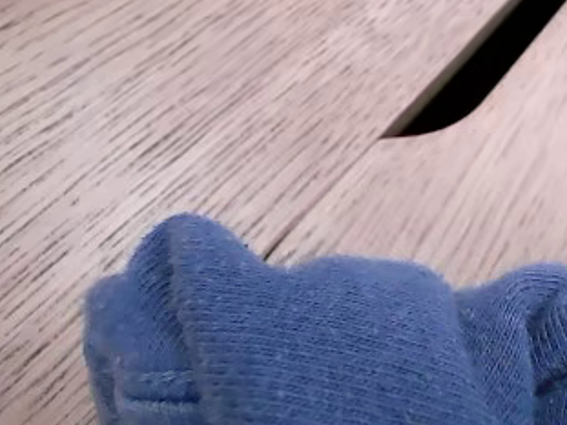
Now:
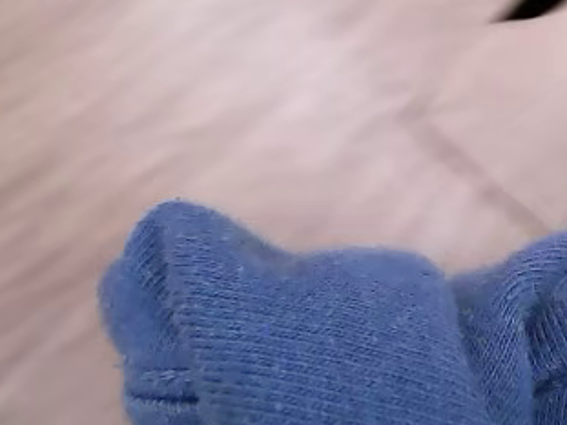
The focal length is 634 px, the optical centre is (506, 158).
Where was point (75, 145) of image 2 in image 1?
out of view
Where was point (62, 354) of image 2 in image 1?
out of view
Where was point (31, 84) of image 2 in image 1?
out of view
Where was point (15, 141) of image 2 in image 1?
out of view
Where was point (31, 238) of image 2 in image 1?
out of view
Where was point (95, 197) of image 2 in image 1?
out of view
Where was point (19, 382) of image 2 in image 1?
out of view
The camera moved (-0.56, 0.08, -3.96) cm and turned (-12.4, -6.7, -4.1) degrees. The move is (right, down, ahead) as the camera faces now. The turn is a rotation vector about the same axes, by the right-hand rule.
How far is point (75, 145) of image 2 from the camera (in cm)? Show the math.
Same point in image 1: out of view, so can't triangulate
Estimated depth ≈ 15.1 cm
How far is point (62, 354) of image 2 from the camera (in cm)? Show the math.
Same point in image 1: out of view, so can't triangulate
Estimated depth ≈ 14.0 cm
